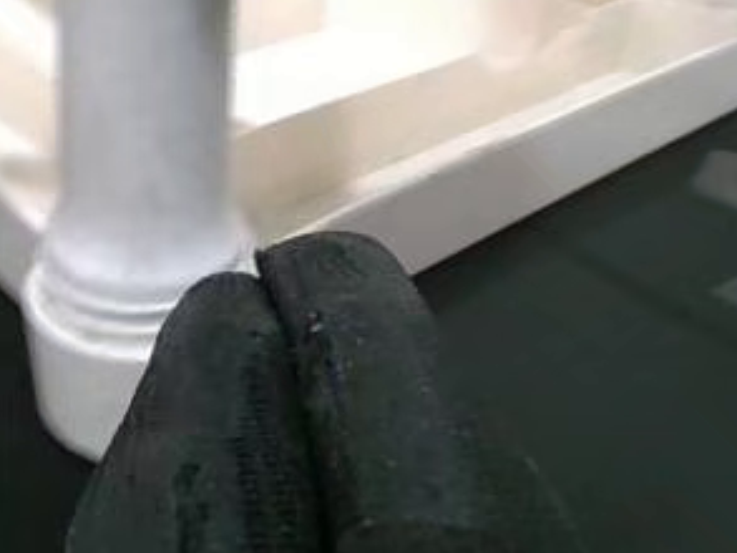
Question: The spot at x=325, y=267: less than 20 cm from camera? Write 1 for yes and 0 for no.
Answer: 1

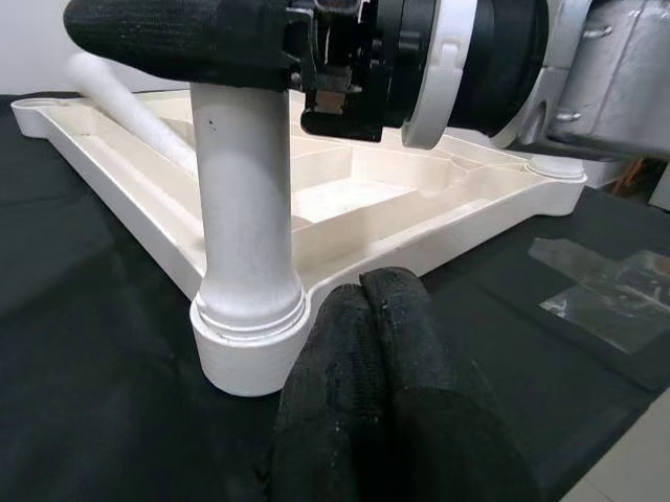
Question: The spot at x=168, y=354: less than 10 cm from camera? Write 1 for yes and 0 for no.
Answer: 0

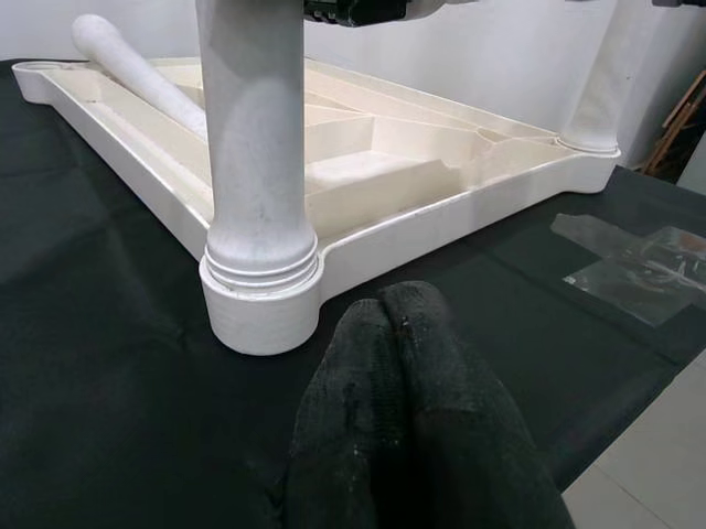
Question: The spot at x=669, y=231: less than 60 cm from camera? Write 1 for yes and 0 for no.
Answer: 1

